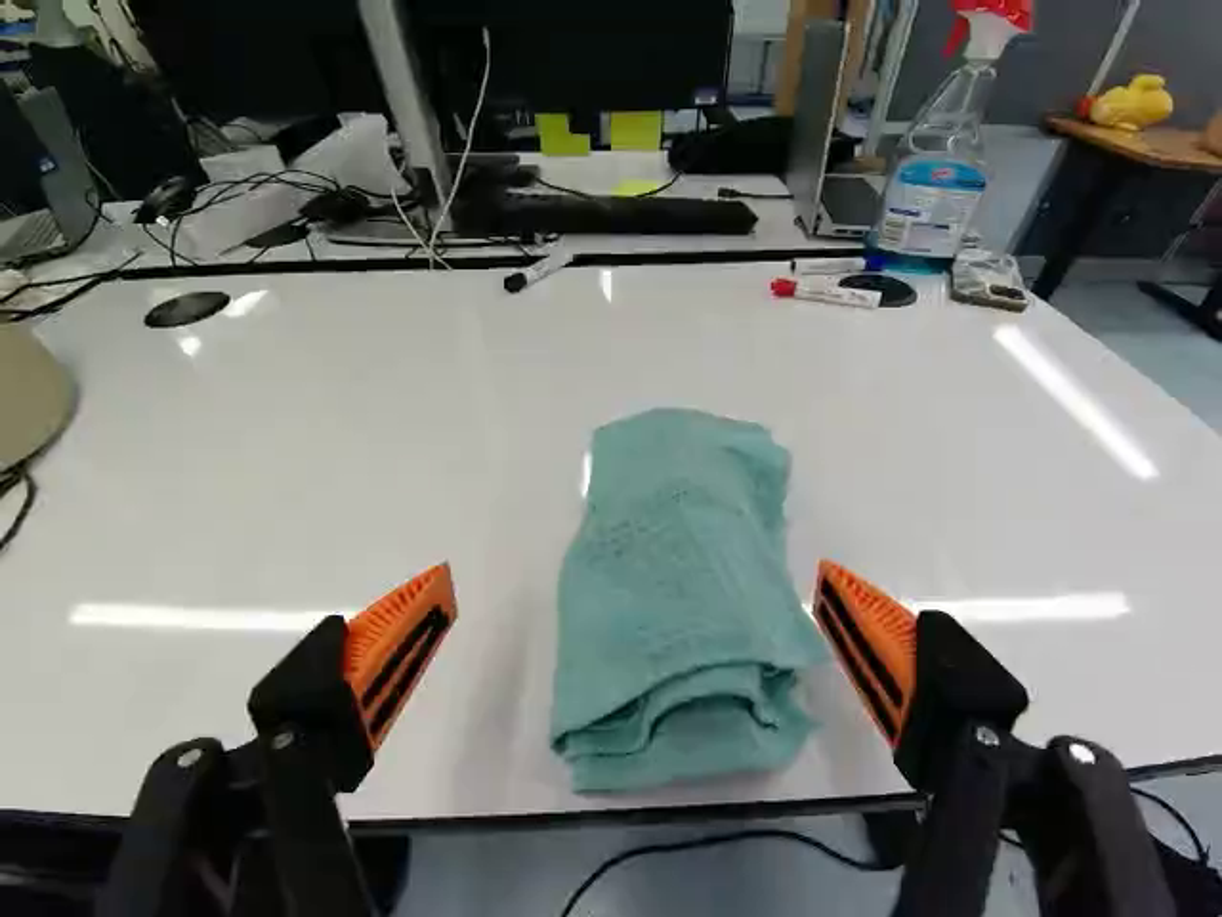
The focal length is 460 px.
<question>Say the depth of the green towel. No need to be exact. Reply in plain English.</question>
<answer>The range from the camera to the green towel is 0.21 metres.</answer>
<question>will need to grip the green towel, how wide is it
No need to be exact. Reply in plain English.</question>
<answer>To grasp the green towel, the gripper must open about 0.12 metres.</answer>
